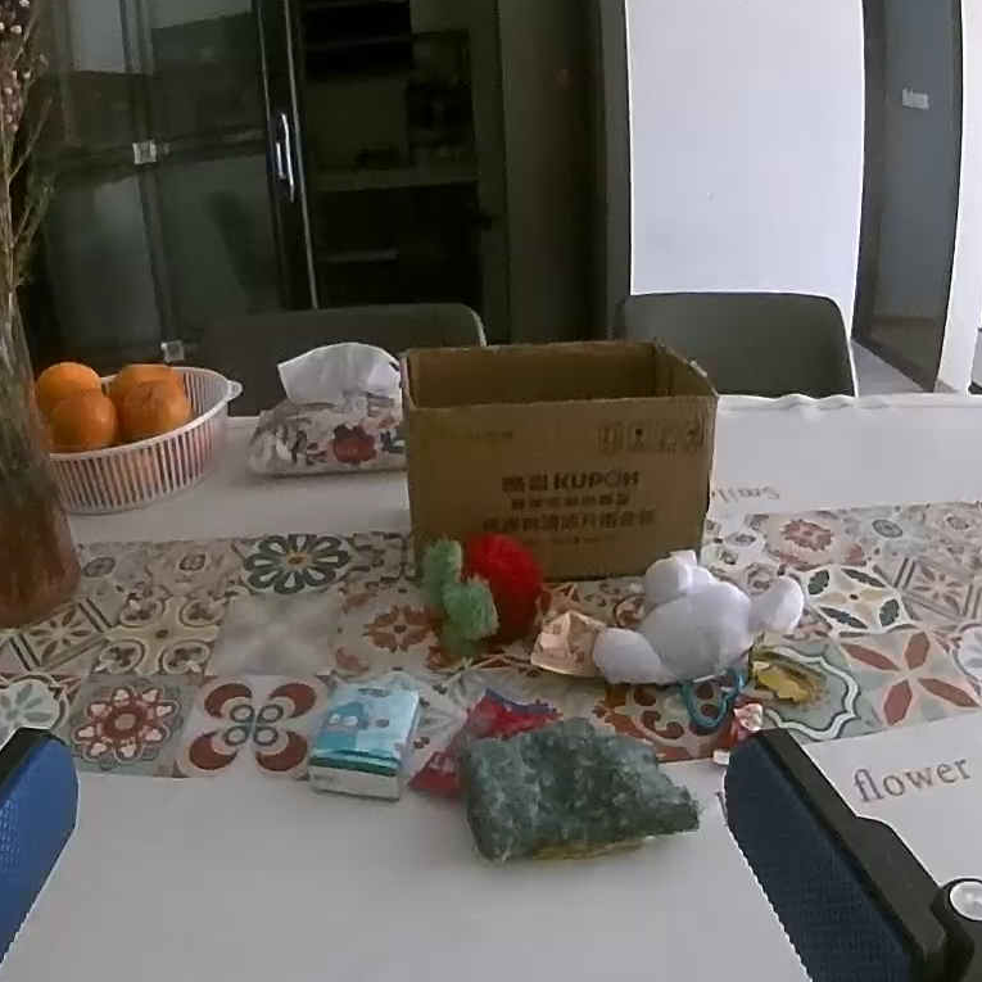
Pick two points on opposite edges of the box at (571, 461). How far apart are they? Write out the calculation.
Actual size ~ 23.0 cm
Edges: (407, 466), (712, 457)
Apparent size = sqrt((712 - 407)**2 + (466 - 457)**2) = 305 px
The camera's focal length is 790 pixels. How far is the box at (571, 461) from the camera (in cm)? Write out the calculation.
Distance from the camera = focal length * actual size / apparent size = 790 * 23.0 / 305 = 59.6 cm
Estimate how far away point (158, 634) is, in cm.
59.3
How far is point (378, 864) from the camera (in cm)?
39.9
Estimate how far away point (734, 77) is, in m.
1.436
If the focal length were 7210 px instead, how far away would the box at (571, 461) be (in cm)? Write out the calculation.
Distance from the camera = focal length * actual size / apparent size = 7210 * 23.0 / 305 = 543.7 cm
